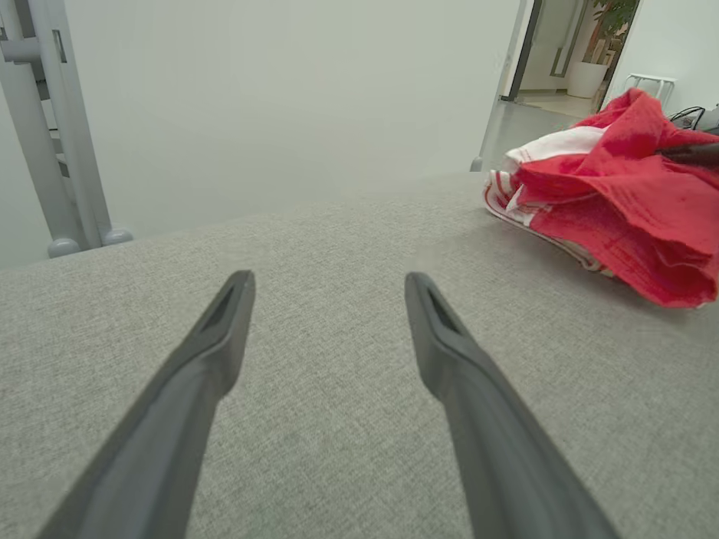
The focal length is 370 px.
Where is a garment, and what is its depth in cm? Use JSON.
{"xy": [654, 208], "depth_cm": 24.7}
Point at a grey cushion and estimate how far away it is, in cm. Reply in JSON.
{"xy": [287, 254], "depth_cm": 27.2}
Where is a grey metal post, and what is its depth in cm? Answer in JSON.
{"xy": [50, 153], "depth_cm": 47.5}
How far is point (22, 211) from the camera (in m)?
0.49
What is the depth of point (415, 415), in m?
0.16
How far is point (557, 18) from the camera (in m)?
3.70
